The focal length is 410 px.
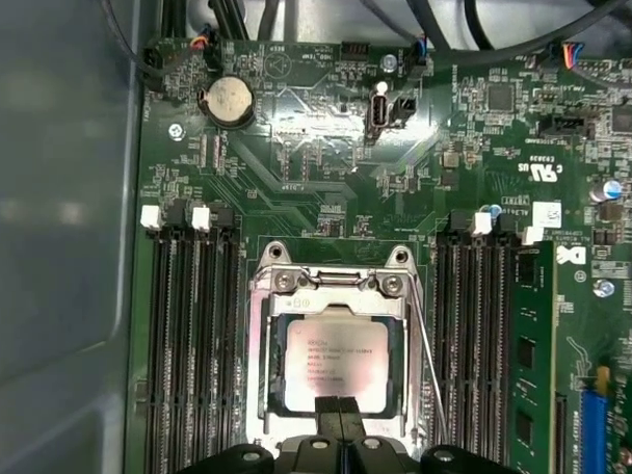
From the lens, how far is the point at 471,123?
0.619 ft

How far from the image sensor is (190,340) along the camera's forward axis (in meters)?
0.177

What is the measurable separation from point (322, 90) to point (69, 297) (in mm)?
132

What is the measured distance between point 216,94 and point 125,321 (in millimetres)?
106

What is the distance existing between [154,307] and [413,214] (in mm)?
121

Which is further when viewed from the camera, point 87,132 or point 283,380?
point 283,380

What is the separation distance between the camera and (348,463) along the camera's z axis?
0.364ft

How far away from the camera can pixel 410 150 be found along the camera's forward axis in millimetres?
187

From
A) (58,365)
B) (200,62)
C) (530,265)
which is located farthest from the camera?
(200,62)

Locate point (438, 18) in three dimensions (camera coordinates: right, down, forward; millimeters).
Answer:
(60, -108, 205)

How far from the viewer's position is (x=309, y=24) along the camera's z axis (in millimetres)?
203

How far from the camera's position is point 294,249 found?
18.3 cm

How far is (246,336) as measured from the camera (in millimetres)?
178

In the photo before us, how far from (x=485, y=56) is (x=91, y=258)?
183 millimetres

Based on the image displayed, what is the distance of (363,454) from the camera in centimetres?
10.3

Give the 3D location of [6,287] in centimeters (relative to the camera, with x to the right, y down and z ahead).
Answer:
(-8.3, 1.4, 10.8)

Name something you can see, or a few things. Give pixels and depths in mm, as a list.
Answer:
- thin lever [428,356]: 179 mm
- cpu [336,356]: 172 mm
- motherboard [325,148]: 186 mm
- socket [336,284]: 177 mm

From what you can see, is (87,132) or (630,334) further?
(630,334)
